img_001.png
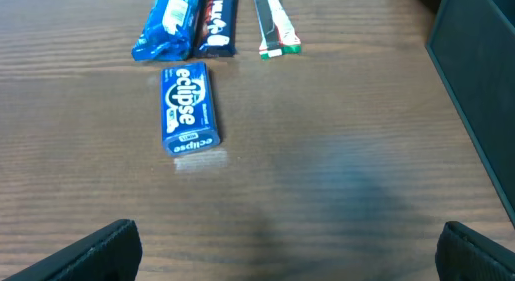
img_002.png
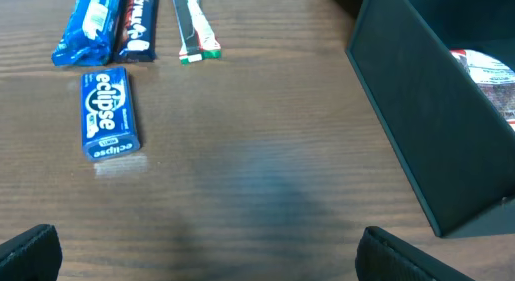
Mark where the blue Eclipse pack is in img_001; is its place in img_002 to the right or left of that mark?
Left
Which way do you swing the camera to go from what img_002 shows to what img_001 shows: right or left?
Left
